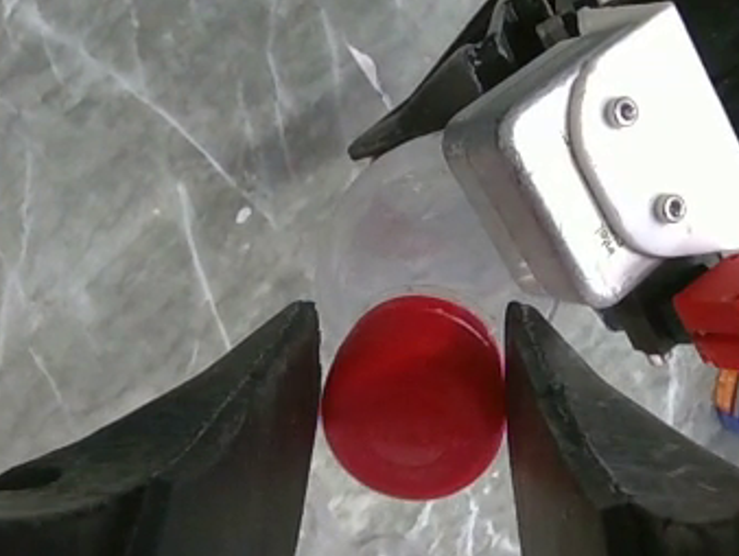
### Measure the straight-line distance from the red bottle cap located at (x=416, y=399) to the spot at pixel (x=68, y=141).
25.7 centimeters

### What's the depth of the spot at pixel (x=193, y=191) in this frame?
38.1 centimeters

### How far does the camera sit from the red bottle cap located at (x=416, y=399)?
14.5 centimeters

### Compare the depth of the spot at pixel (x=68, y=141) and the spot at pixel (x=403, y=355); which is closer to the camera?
the spot at pixel (x=403, y=355)

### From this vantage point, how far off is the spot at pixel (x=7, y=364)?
37.8 centimeters

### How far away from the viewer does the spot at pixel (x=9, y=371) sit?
37.9 centimeters

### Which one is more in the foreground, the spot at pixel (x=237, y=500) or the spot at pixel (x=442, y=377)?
the spot at pixel (x=237, y=500)

